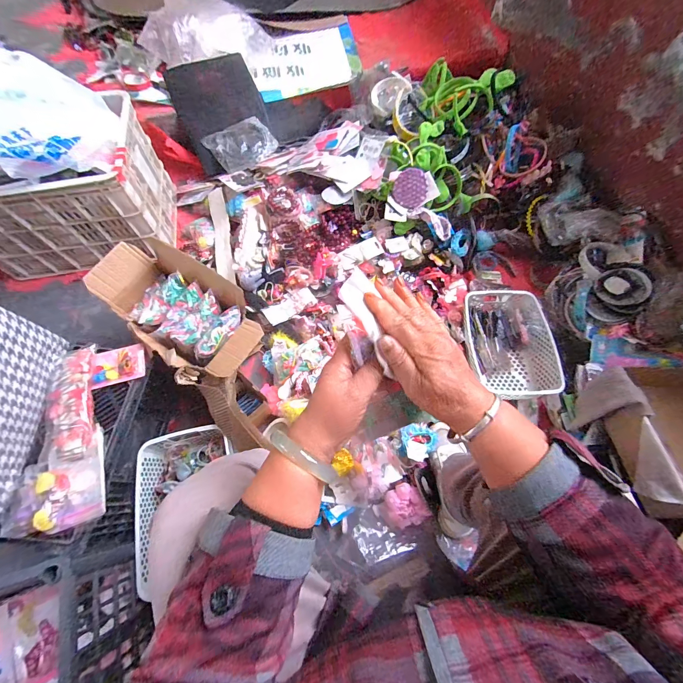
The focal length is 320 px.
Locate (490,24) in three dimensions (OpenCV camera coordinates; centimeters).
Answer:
(61.2, -130.6, 132.3)

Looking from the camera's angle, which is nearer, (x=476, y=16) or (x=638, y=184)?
(x=638, y=184)

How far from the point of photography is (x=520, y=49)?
1.253 meters

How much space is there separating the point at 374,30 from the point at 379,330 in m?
1.602

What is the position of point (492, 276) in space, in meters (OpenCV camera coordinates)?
(0.481, -0.205, 1.021)

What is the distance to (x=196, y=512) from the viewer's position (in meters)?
0.318

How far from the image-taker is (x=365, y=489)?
2.243 feet

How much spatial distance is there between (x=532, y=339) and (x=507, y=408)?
665mm

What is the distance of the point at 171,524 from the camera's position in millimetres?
314

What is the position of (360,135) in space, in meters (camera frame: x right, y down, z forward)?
(0.060, -0.646, 1.008)

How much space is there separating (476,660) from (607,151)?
141.7cm

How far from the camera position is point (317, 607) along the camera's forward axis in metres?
0.356

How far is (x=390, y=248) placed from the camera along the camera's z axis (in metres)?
0.951

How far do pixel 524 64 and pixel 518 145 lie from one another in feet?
1.931

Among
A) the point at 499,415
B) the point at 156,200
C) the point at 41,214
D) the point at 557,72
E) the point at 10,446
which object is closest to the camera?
the point at 499,415

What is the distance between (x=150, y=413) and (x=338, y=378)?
609 millimetres

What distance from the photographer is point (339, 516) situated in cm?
71.6

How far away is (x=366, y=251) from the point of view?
953mm

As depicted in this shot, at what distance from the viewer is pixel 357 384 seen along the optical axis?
29.5 centimetres

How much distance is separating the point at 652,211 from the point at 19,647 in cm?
183.1

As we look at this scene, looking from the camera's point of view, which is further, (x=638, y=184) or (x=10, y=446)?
(x=638, y=184)

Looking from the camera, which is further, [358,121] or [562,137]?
[562,137]

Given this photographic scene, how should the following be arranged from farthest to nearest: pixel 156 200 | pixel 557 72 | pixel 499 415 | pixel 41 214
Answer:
pixel 557 72, pixel 156 200, pixel 41 214, pixel 499 415
